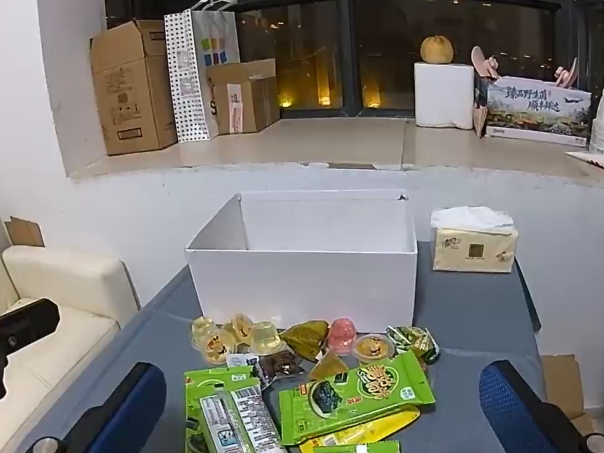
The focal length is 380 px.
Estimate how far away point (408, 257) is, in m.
0.413
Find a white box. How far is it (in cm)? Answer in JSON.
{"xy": [327, 254], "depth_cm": 42.6}
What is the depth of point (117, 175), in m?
0.844
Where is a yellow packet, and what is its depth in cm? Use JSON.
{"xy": [379, 429], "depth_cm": 33.1}
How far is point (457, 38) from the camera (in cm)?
97.9
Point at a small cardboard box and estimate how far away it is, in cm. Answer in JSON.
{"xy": [129, 68], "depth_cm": 87.2}
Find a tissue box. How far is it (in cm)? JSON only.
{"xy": [457, 251], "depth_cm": 56.2}
